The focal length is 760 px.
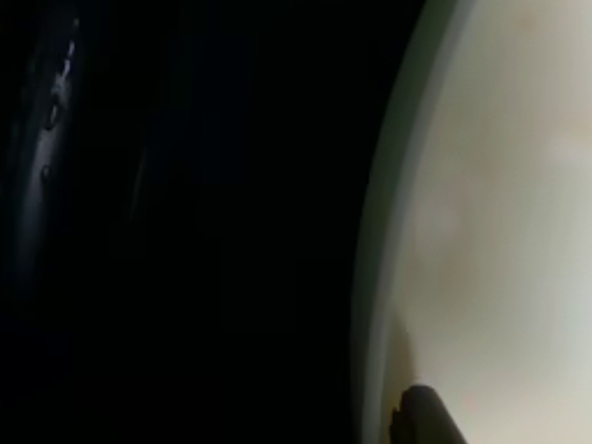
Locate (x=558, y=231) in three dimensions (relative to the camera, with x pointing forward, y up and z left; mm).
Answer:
(103, -1, -37)

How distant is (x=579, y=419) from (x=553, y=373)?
0.012 m

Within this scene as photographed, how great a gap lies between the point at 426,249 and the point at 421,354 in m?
0.015

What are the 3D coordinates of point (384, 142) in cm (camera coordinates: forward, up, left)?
(8.9, 1.0, -1.1)

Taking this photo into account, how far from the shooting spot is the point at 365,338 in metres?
0.096

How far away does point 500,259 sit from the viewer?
10.1 cm

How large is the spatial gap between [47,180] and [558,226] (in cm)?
6.7

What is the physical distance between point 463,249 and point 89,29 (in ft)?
0.176

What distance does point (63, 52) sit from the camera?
73 millimetres

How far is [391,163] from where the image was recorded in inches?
3.57

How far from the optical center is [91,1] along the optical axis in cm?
7.2

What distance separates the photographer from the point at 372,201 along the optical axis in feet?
0.299

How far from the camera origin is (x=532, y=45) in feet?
0.303

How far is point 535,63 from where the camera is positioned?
0.093 metres

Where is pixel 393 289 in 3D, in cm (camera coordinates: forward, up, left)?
(9.6, -0.8, -1.3)

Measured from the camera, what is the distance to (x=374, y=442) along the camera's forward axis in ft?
0.318
